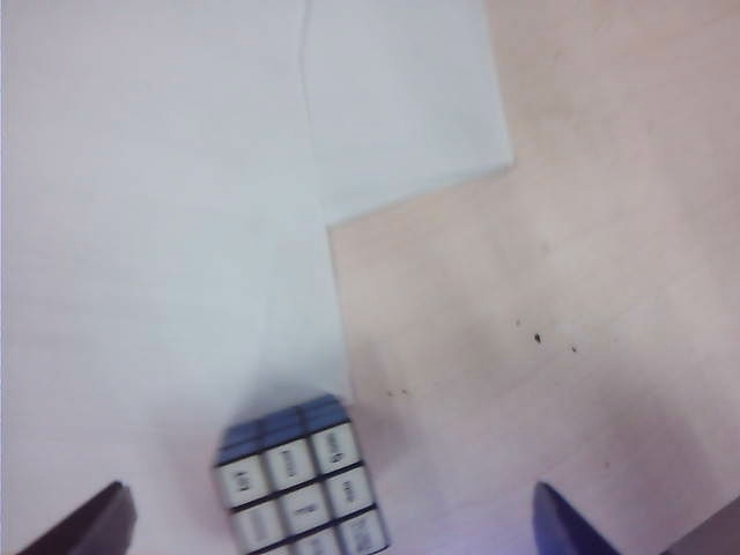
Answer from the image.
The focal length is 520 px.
Prompt: Need depth of the surface at [32, 359] from the camera. In cm, please. Return JSON.
Response: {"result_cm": 23.8}

Prompt: Give me the depth of the cube at [302, 489]. In cm, please. Return JSON.
Response: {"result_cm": 21.1}

Prompt: What's the z-distance of the surface at [552, 59] from the camera? In cm, please. Return JSON.
Response: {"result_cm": 29.2}

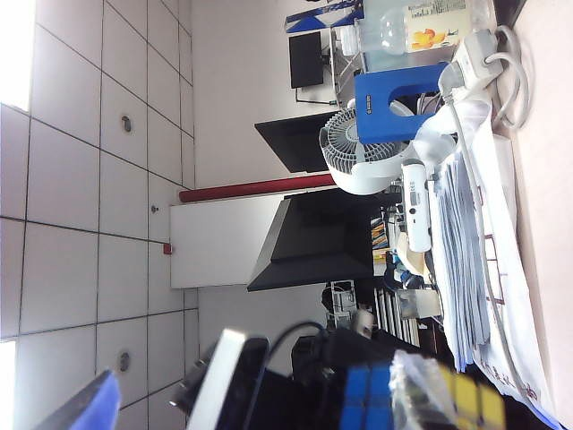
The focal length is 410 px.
Prompt: Need depth of the cube at [378, 387] from the camera. In cm, please. Return JSON.
Response: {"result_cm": 20.9}

Prompt: Give me the depth of the surface at [60, 397]. In cm, please. Return JSON.
Response: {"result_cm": 224.7}

Prompt: What's the z-distance of the surface at [300, 414] from the camera? In cm, please. Return JSON.
Response: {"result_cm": 27.2}

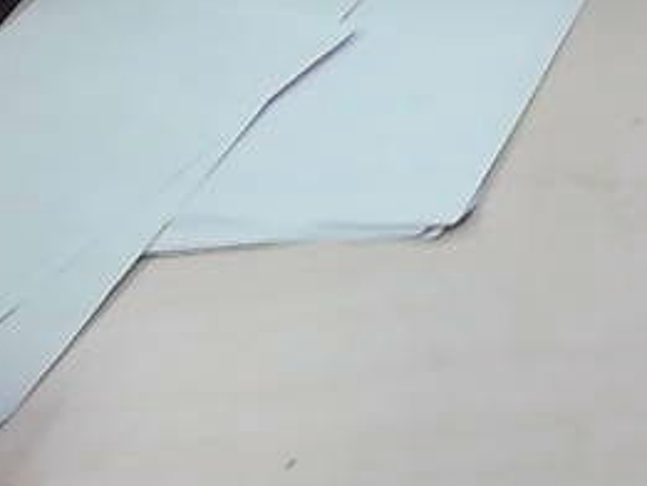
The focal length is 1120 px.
Prompt: Need depth of the surface at [283, 70] from the camera. In cm, please. Return JSON.
Response: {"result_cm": 45.1}

Prompt: Give me the depth of the surface at [301, 150]. In cm, please. Return JSON.
Response: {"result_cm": 40.0}

Prompt: What's the z-distance of the surface at [271, 380] from the camera? In cm, please. Return JSON.
Response: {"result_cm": 31.5}

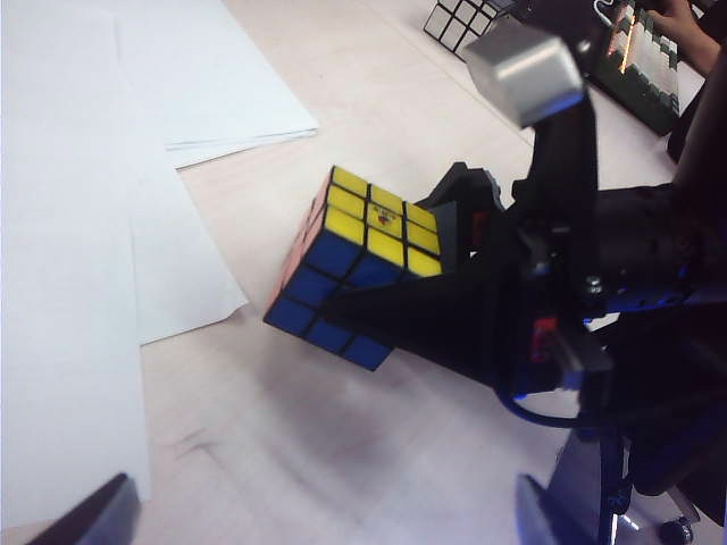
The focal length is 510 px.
Prompt: Need depth of the cube at [340, 256] from the camera. In cm, please. Return JSON.
Response: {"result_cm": 20.4}

Prompt: Give me the depth of the surface at [467, 32]. In cm, please. Return JSON.
Response: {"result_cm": 51.3}

Prompt: What's the z-distance of the keyboard at [649, 57] from the camera? In cm, please. Return JSON.
Response: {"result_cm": 72.8}

